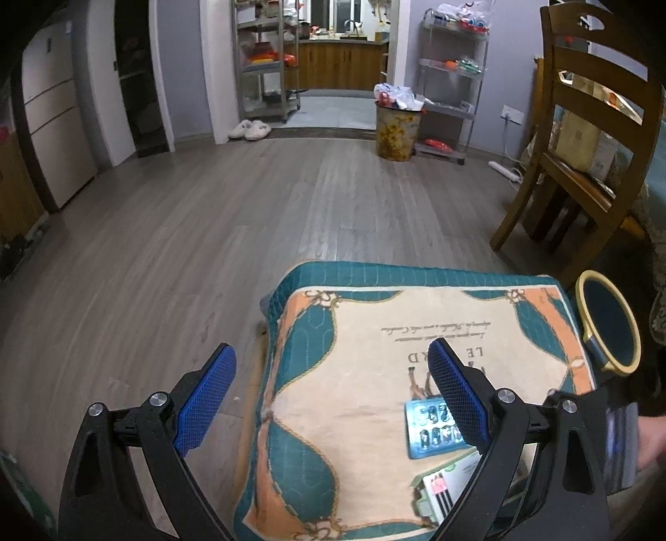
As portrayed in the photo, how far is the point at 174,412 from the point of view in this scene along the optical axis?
0.207ft

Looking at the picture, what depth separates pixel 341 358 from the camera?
293 mm

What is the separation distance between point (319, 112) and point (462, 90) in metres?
1.31

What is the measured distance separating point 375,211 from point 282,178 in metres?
0.45

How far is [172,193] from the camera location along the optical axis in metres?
1.01

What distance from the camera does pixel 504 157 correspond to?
132.1cm

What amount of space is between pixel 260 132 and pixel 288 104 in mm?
487

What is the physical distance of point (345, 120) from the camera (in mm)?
1745

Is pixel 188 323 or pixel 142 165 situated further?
pixel 142 165

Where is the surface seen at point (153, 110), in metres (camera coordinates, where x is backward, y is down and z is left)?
(-1.562, -1.532, 1.677)

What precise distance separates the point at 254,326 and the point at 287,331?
0.960 ft

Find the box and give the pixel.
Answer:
[441,487]

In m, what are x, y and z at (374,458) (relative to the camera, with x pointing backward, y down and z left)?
(-0.214, 0.191, -0.042)

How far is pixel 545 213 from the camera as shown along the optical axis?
2.421ft

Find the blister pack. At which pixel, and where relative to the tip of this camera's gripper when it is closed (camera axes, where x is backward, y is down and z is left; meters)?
(429, 433), offset (-0.095, 0.138, -0.104)

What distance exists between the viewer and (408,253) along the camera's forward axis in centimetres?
75.5

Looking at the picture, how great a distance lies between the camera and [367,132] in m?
1.54

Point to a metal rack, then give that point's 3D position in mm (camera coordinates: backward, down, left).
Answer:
(454, 79), at (-1008, -1101, -679)

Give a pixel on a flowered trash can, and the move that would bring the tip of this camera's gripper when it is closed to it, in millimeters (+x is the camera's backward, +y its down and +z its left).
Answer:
[398,129], offset (-937, -737, -311)

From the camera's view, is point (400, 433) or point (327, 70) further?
point (327, 70)

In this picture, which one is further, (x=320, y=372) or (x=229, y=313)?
(x=229, y=313)

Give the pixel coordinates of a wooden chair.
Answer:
(583, 137)
